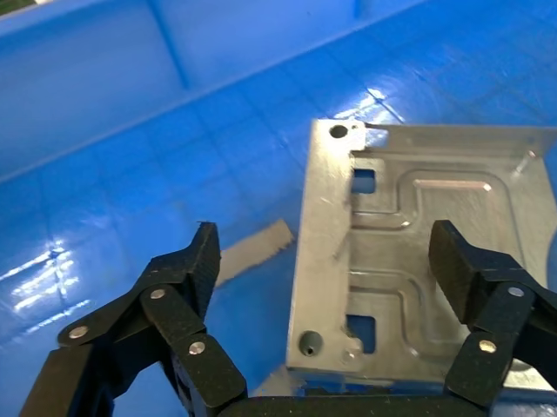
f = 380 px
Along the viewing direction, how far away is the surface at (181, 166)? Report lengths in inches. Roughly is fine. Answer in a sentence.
From the lens, the surface at (181, 166) is about 10 in away.

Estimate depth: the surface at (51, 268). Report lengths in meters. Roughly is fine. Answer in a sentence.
The surface at (51, 268) sits 0.22 m from the camera.

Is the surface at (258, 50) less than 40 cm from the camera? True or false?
True.

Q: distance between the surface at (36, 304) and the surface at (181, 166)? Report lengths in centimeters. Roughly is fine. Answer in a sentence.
The Euclidean distance from the surface at (36, 304) to the surface at (181, 166) measures 11 cm.

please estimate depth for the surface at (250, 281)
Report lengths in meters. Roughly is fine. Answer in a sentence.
The distance between the lens and the surface at (250, 281) is 0.20 m.

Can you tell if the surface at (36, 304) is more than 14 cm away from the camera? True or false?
True.

